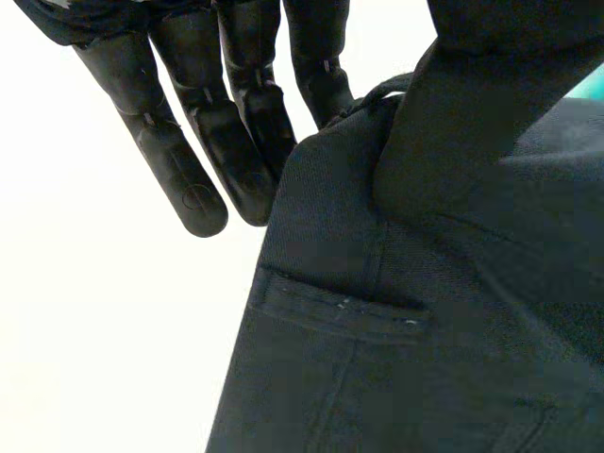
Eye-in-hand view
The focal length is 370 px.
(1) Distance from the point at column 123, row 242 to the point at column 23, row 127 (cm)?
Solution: About 19.2 centimeters, straight-line.
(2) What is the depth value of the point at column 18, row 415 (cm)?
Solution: Roughly 42.4 centimeters.
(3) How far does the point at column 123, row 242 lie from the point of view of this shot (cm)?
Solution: Approximately 49.8 centimeters.
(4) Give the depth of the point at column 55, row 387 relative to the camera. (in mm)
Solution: That's 441 millimeters.
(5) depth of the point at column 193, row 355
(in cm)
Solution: Depth: 50.8 centimeters.
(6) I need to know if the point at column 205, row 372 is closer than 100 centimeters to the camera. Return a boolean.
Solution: true
